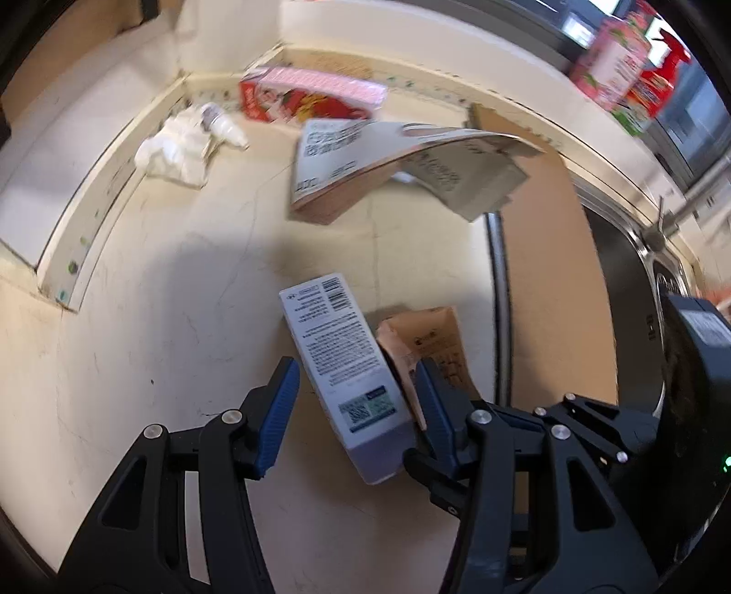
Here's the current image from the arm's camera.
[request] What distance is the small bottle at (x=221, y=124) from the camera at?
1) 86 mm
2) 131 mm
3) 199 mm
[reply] 3
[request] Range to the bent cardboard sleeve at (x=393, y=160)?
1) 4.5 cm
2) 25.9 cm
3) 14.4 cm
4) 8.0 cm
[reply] 3
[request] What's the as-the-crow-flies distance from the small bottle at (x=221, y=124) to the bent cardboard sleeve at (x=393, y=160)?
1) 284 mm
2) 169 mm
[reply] 2
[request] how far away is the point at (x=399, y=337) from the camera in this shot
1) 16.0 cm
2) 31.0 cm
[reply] 1
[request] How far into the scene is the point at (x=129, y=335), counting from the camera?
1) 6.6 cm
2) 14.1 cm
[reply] 2
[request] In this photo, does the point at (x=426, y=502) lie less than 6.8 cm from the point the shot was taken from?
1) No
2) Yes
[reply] 1
